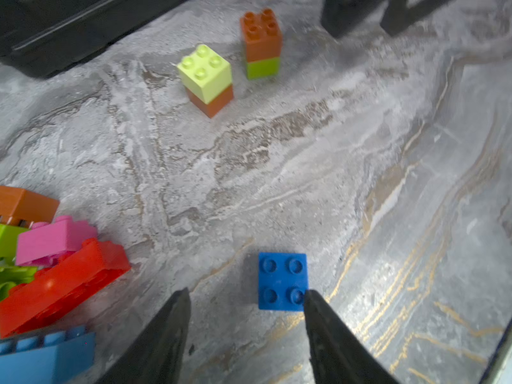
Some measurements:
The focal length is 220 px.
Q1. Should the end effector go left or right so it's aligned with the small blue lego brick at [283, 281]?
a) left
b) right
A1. b) right

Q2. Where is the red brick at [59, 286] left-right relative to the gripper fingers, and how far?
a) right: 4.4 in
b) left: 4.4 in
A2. b) left: 4.4 in

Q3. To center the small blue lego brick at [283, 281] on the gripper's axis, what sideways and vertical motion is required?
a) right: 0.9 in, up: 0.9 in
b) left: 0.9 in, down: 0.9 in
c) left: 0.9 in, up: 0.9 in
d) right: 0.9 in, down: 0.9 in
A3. d) right: 0.9 in, down: 0.9 in

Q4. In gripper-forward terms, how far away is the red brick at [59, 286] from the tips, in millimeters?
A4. 26 mm

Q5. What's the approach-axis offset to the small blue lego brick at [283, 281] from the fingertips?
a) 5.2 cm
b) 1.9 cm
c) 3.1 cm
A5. c) 3.1 cm

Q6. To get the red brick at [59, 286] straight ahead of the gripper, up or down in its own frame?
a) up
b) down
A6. b) down

